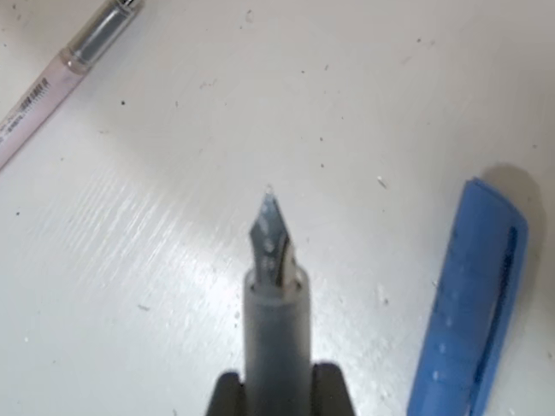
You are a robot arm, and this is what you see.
**Could you estimate how far the spot at <138, 293> is from the camera?**
20.2 cm

**Tell me whether the spot at <2, 402> is closer to the camera than the spot at <510, 102>.**
No

**How much more remote from the camera is the spot at <27, 288> than the spot at <481, 71>?**
7.9 cm

**Calculate the distance from the spot at <481, 71> to the spot at <27, 288>.**
17.7 cm

